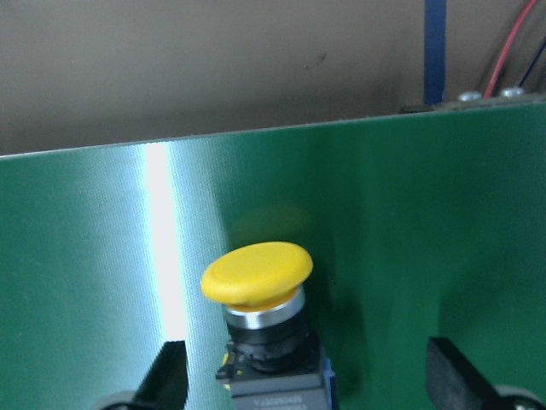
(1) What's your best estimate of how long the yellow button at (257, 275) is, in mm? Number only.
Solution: 39
